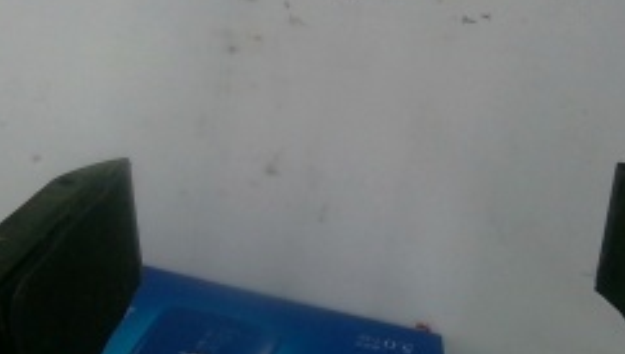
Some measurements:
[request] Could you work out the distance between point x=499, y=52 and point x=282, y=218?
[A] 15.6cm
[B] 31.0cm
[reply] A
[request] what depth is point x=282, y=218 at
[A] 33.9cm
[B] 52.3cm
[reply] A
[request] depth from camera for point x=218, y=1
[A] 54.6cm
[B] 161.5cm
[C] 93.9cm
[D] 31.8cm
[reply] D
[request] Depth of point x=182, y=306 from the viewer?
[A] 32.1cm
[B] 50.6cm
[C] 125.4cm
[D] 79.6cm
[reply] A
